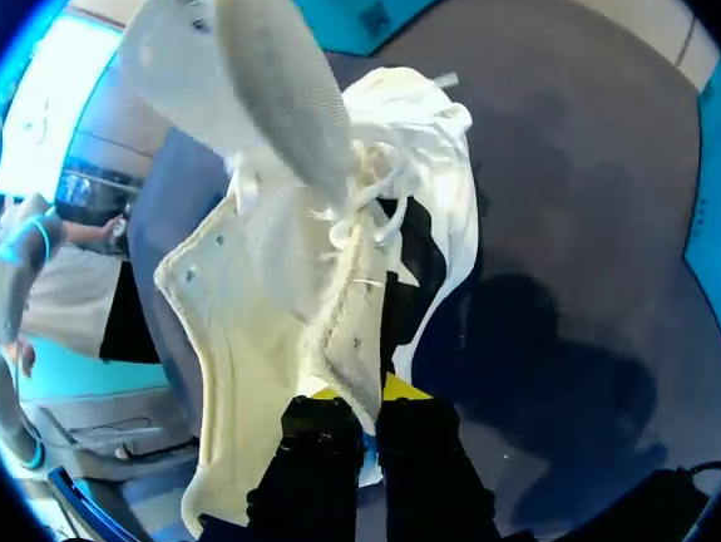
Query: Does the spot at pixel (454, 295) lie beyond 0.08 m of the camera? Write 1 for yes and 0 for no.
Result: 1
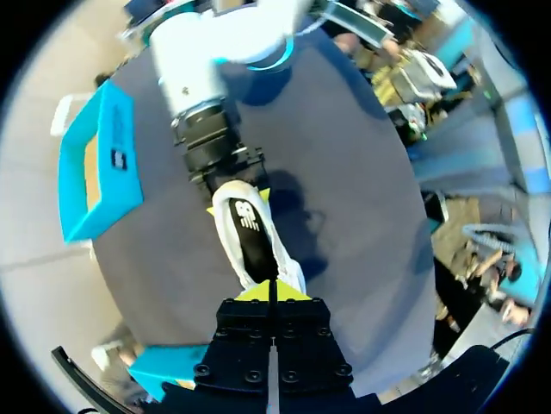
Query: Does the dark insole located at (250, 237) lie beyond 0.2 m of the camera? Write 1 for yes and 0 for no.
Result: 1
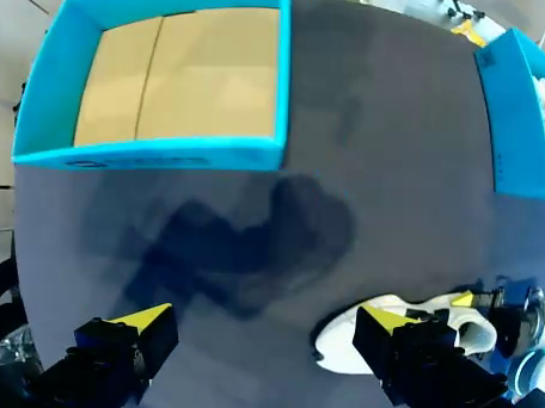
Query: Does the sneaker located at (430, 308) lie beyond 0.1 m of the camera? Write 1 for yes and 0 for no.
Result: 1
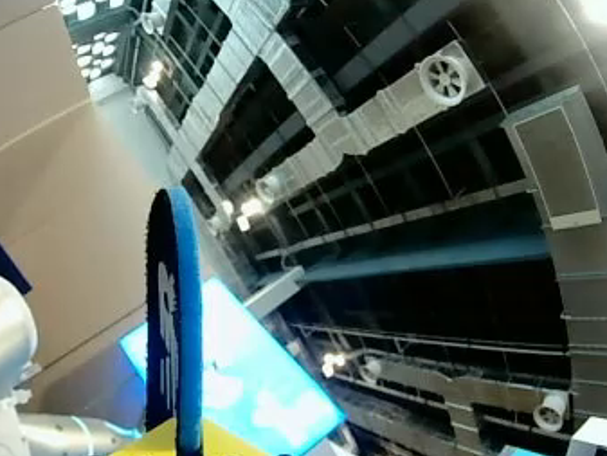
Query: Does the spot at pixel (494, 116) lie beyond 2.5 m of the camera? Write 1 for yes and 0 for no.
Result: 1
